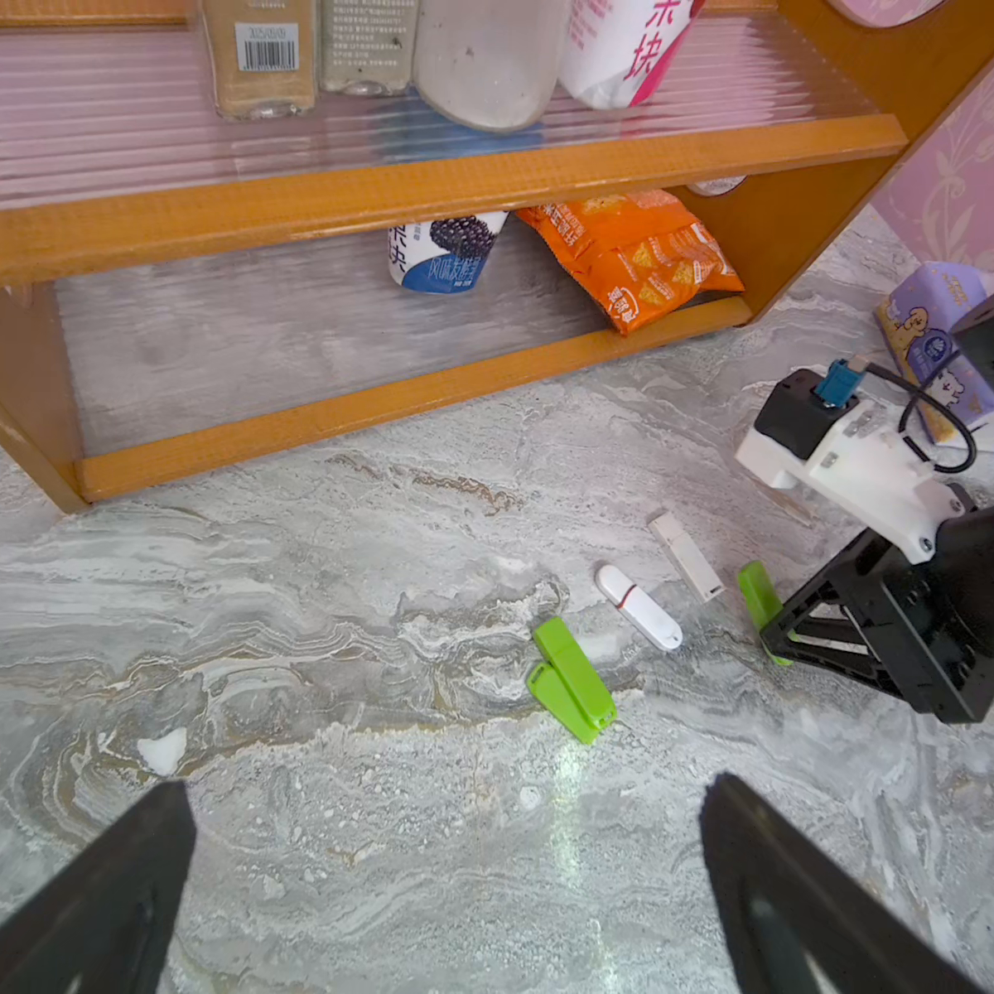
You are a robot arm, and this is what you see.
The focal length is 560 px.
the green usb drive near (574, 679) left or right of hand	Right.
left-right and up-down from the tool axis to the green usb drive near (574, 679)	Right: 6.8 cm, then down: 13.4 cm.
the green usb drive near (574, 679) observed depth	30.0 cm.
